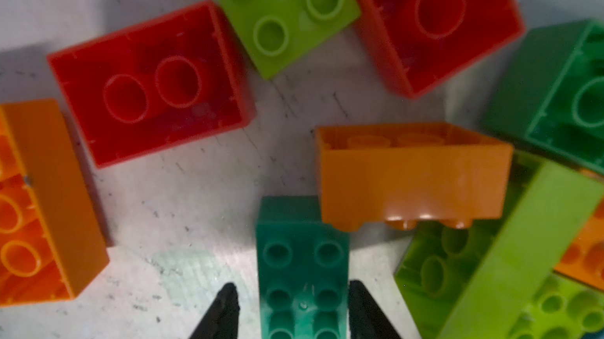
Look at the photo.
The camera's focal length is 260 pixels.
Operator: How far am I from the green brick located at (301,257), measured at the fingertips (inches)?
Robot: 0.6
